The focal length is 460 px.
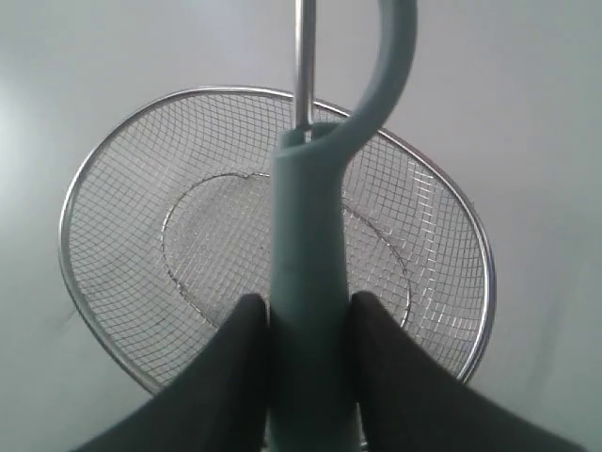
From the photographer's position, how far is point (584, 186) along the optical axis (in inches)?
12.80

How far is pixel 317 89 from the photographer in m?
0.415

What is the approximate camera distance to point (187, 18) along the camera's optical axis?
0.497m

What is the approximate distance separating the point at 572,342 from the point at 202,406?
28.9cm

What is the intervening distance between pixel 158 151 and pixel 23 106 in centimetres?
21.8

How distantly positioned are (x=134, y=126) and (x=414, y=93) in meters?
0.236

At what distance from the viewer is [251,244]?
0.365m

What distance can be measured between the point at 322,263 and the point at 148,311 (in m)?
0.300

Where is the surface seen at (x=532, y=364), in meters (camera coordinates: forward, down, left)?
(0.289, 0.098, -0.143)

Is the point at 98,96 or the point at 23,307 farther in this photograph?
the point at 98,96

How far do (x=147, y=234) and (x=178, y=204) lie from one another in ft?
0.118

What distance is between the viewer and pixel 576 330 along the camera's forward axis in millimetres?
291

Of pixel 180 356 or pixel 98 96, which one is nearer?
pixel 180 356

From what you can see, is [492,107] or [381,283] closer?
[381,283]

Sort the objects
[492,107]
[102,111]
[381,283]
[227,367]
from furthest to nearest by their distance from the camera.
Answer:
[102,111], [492,107], [381,283], [227,367]

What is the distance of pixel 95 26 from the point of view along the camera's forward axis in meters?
0.528

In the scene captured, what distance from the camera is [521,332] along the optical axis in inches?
11.74

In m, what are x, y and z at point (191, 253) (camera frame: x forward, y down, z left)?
(0.374, 0.038, 0.088)

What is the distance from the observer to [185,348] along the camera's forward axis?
34.5 cm

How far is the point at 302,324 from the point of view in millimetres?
100

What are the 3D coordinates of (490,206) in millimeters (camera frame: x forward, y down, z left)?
(336, 0, -136)

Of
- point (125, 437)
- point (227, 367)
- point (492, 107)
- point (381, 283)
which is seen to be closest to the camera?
point (125, 437)

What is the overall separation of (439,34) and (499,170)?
0.468 ft
